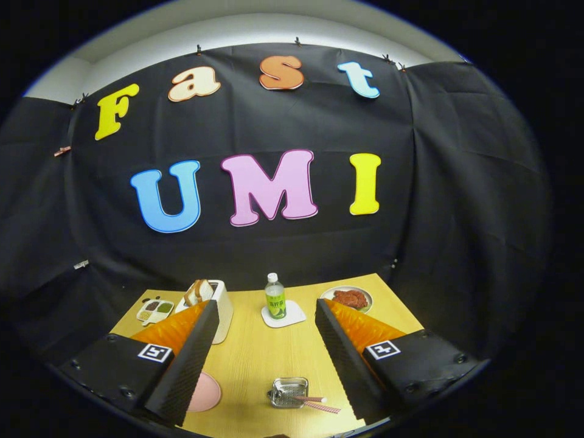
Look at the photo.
Please compute the straight-line distance between the bottle seen at 274,296 and the wooden table seen at 252,359. No need to be exact. Say it as you would aloud. Two hundred thirty-eight millimetres.
Please compute the straight-line distance between the point at 250,253 and the point at 305,214. No need to be exact. Say it as you would aloud. Two hundred ninety-six millimetres.
Please compute the straight-line distance between the point at 389,203 and the point at 249,364. No need to be exact. Say it as you would aloud. Nine hundred six millimetres.
Please compute the straight-line distance between the point at 272,134 and the point at 290,292. No need to be exact. Say it as you would aloud. Seven hundred twenty-one millimetres.
Estimate the distance between the camera and the bottle seen at 274,296. No need to be exact. Say it as you would aloud. Five hundred fifty-two millimetres.
How much distance separates the camera from the wooden table seen at 252,359? No need to be exact. Say it as you would aloud. Four hundred twenty-one millimetres.
Quick one: depth of the point at 249,364? No need to be exact. Say it as you would aloud. Four hundred millimetres.
